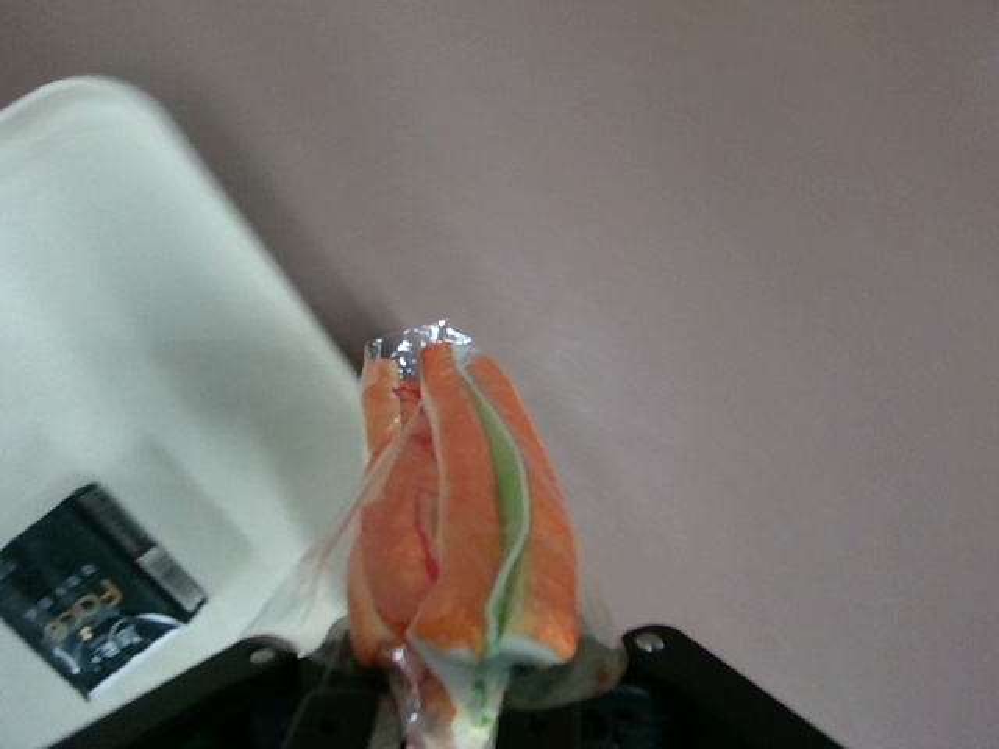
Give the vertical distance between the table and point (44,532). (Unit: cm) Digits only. 3.0
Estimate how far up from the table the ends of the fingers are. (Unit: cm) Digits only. 14.3
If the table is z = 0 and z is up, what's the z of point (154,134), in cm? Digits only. 0.0
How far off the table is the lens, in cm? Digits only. 29.5
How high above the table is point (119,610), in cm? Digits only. 3.1
